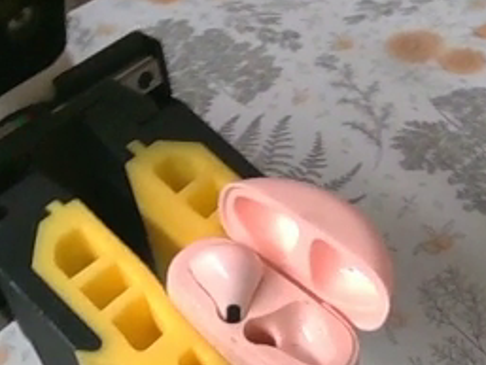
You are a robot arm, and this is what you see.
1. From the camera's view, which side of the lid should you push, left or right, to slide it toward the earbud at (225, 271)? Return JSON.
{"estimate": "right"}
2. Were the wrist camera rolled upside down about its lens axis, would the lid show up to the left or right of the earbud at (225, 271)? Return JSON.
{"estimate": "left"}
